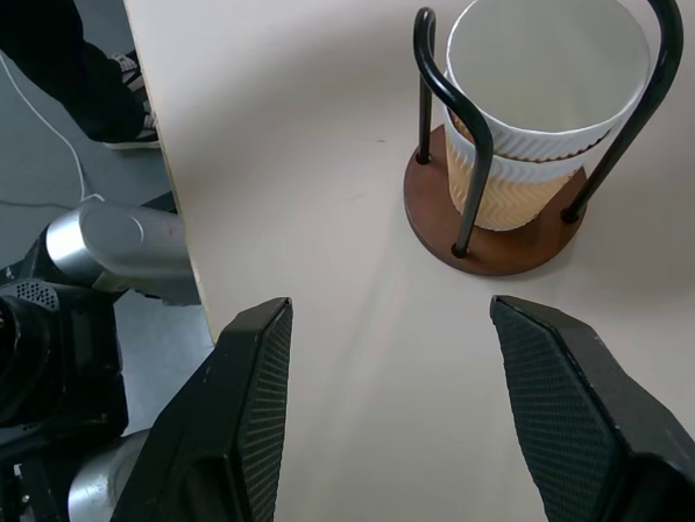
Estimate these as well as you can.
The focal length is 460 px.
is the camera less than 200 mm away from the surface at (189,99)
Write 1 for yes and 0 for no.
0
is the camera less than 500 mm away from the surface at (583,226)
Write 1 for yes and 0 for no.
1
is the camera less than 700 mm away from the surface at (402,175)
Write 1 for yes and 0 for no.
1
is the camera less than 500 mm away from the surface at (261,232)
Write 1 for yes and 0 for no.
1
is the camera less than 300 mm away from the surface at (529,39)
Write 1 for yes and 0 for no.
1
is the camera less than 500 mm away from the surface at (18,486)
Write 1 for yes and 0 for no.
1
